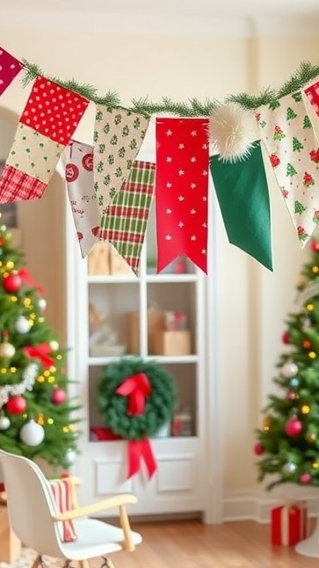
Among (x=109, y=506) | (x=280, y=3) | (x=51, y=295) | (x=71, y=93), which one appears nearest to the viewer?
(x=71, y=93)

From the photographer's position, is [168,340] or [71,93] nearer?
[71,93]

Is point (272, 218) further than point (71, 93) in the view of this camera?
Yes

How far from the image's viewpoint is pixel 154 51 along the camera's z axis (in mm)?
5955

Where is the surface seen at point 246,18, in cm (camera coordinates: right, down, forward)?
(49, -150, 599)

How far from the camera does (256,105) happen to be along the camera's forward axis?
3.08 meters

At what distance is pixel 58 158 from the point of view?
3.19 meters

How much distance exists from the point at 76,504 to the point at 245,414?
76.0 inches

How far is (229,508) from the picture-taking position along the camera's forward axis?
6190 mm

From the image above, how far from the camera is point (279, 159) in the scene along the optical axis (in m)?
3.12

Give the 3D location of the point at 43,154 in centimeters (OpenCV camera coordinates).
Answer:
(-35, -39, 318)

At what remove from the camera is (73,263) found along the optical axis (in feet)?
19.5

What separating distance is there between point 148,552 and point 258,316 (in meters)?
1.47

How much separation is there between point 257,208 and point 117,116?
0.49 meters

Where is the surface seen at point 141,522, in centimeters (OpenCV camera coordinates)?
(-10, 135, 614)

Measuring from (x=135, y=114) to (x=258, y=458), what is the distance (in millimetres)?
3562

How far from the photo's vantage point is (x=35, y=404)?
211 inches

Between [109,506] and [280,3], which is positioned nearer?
[109,506]

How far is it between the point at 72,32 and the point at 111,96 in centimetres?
289

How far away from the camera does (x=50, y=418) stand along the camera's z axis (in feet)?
17.5

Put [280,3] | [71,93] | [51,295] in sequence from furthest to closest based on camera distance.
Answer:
[51,295], [280,3], [71,93]

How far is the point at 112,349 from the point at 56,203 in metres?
1.02

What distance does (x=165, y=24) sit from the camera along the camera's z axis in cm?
592
